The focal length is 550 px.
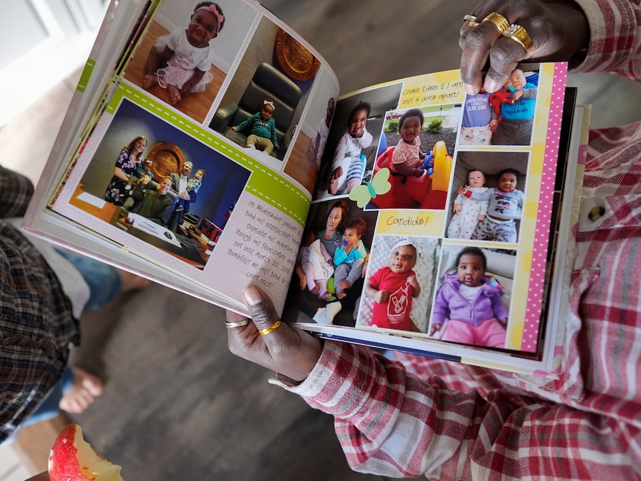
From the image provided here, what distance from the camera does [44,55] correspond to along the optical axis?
105 cm

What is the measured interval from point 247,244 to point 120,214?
0.13 metres

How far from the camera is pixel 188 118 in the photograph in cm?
55

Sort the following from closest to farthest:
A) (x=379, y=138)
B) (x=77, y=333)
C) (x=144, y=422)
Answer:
(x=379, y=138) → (x=77, y=333) → (x=144, y=422)

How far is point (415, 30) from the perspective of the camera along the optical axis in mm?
1143

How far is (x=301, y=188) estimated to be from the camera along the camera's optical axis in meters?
0.62

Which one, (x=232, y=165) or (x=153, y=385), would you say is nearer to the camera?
(x=232, y=165)

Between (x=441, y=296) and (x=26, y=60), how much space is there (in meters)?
0.94

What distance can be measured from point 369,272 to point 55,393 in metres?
0.53

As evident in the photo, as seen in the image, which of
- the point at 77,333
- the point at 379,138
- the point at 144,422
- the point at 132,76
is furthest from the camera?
the point at 144,422

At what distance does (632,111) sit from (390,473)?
854mm

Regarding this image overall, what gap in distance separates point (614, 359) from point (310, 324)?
0.28m

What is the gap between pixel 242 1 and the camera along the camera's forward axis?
57cm

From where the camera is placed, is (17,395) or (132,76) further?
(17,395)

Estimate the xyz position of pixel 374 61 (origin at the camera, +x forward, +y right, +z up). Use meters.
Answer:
(1.13, 0.11, 0.37)

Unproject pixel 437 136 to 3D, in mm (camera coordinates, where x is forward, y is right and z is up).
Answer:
(585, 123, 110)

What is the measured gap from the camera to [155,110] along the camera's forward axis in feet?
1.73

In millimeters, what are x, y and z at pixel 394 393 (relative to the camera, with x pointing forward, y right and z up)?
(622, 83, -171)

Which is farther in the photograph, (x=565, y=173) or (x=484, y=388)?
(x=484, y=388)

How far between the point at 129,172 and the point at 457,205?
0.32 metres

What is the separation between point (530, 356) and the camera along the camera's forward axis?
49cm

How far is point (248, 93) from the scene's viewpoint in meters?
0.58

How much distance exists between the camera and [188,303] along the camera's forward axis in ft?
3.41
